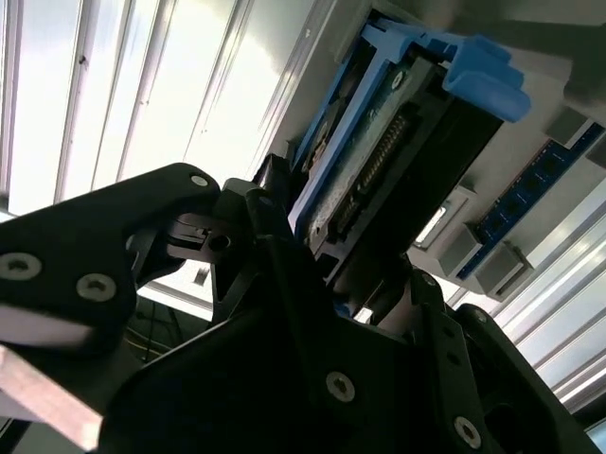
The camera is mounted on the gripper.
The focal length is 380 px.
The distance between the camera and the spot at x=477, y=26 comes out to 20.0 cm.
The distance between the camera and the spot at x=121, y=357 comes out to 6.5 cm.
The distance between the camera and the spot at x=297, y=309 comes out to 7.6 cm.
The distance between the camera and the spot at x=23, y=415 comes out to 6.5 cm.
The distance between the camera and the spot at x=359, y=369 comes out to 6.9 cm.
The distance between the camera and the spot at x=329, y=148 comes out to 13.7 cm.
